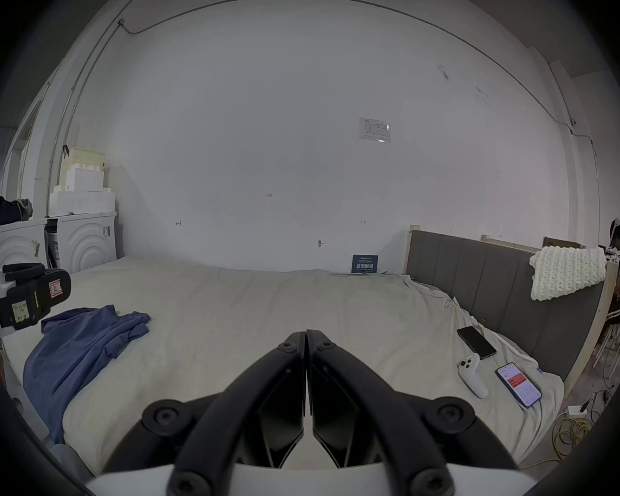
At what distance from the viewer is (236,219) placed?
1211 millimetres

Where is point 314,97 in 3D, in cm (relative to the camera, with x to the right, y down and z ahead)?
(2.7, -100.7, 110.0)

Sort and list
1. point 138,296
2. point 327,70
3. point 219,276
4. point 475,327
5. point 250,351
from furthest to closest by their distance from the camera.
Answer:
point 327,70 > point 219,276 > point 138,296 > point 475,327 > point 250,351

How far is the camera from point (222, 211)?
1.199 m

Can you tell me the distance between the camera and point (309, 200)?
1.216m

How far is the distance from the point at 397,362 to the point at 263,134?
134.4 cm

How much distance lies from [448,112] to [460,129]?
0.551 ft

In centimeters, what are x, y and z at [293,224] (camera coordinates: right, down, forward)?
(-10.2, -14.7, 123.4)

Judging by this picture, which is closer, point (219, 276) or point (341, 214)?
point (219, 276)

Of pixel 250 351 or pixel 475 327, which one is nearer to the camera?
pixel 250 351

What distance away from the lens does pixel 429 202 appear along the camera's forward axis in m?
1.250

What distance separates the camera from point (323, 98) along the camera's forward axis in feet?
3.622

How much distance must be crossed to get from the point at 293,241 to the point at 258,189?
39.5cm

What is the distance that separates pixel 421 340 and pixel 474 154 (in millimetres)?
1659

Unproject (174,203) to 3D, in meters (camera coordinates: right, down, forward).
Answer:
(-0.940, -0.308, 1.169)

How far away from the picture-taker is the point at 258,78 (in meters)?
1.051

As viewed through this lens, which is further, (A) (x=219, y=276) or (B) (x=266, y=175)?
(B) (x=266, y=175)

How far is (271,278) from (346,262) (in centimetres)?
50.8

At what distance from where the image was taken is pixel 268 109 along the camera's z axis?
110.2 centimetres

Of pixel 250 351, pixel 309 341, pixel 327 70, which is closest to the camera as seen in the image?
pixel 309 341

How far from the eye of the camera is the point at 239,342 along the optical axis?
486 millimetres

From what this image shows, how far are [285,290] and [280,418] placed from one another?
2.749 feet

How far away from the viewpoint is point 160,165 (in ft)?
3.659
